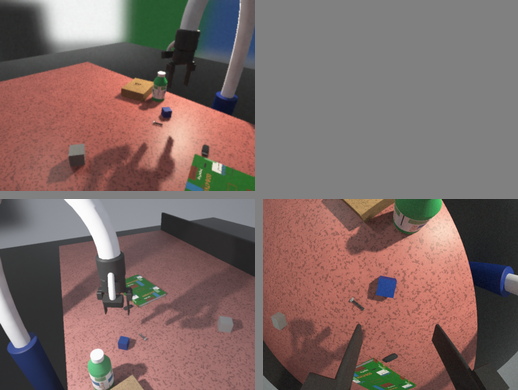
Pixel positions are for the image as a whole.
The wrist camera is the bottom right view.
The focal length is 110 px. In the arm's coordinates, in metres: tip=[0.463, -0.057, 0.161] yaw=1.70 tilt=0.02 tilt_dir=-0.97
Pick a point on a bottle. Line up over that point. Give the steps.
Bottle: at (414, 213)
Going straight down, the gripper lands at: (393, 292)
Gap right in the image ≈ 0.016 m
Gap up in the image ≈ 0.114 m
Image right, in the arm's axes = (cos(yaw), sin(yaw)) = (cos(1.70), sin(1.70)) = (-0.129, 0.992)
Image up, in the arm's axes = (-sin(yaw), cos(yaw)) = (-0.992, -0.129)
Move = gap right × image right + gap up × image up = 0.016 × (-0.129, 0.992) + 0.114 × (-0.992, -0.129) = (-0.115, 0.001) m
Goal = tip + move = (0.463, -0.057) + (-0.115, 0.001) = (0.348, -0.056) m
Length of the move = √((-0.115)² + 0.001²) = 0.115 m
Lined up before the move (within 0.02 m)? 0.115 ≥ 0.02, so no
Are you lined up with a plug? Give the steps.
Plug: at (390, 358)
Going straight down, the gripper lands at: (393, 292)
Gap right in the image ≈ 0.000 m
Gap up in the image ≈ -0.168 m
Image right, in the arm's axes = (cos(yaw), sin(yaw)) = (cos(1.70), sin(1.70)) = (-0.129, 0.992)
Image up, in the arm's axes = (-sin(yaw), cos(yaw)) = (-0.992, -0.129)
Move = gap right × image right + gap up × image up = 0.000 × (-0.129, 0.992) + (-0.168) × (-0.992, -0.129) = (0.167, 0.022) m
Goal = tip + move = (0.463, -0.057) + (0.167, 0.022) = (0.630, -0.035) m
Length of the move = √(0.167² + 0.022²) = 0.168 m
Lined up (within 0.02 m)? 0.168 ≥ 0.02, so no
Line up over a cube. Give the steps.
Cube: at (386, 286)
Going straight down, the gripper lands at: (393, 292)
Gap right in the image ≈ -0.013 m
Gap up in the image ≈ 0.018 m
Image right, in the arm's axes = (cos(yaw), sin(yaw)) = (cos(1.70), sin(1.70)) = (-0.129, 0.992)
Image up, in the arm's axes = (-sin(yaw), cos(yaw)) = (-0.992, -0.129)
Move = gap right × image right + gap up × image up = -0.013 × (-0.129, 0.992) + 0.018 × (-0.992, -0.129) = (-0.016, -0.015) m
Goal = tip + move = (0.463, -0.057) + (-0.016, -0.015) = (0.447, -0.072) m
Length of the move = √((-0.016)² + (-0.015)²) = 0.022 m
Lined up before the move (within 0.02 m)? 0.022 ≥ 0.02, so no
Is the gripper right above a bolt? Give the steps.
Bolt: at (356, 303)
Going straight down, the gripper lands at: (393, 292)
Gap right in the image ≈ -0.071 m
Gap up in the image ≈ -0.023 m
Image right, in the arm's axes = (cos(yaw), sin(yaw)) = (cos(1.70), sin(1.70)) = (-0.129, 0.992)
Image up, in the arm's axes = (-sin(yaw), cos(yaw)) = (-0.992, -0.129)
Move = gap right × image right + gap up × image up = -0.071 × (-0.129, 0.992) + (-0.023) × (-0.992, -0.129) = (0.032, -0.067) m
Goal = tip + move = (0.463, -0.057) + (0.032, -0.067) = (0.495, -0.124) m
Length of the move = √(0.032² + (-0.067)²) = 0.074 m
Lined up (within 0.02 m)? 0.074 ≥ 0.02, so no
